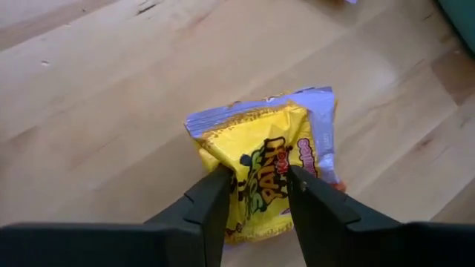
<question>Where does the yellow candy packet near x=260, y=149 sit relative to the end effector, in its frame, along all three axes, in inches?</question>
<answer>In gripper coordinates, the offset from the fingertips to the yellow candy packet near x=260, y=149 is 0.1 inches to the left, 0.7 inches up and 0.4 inches back.</answer>
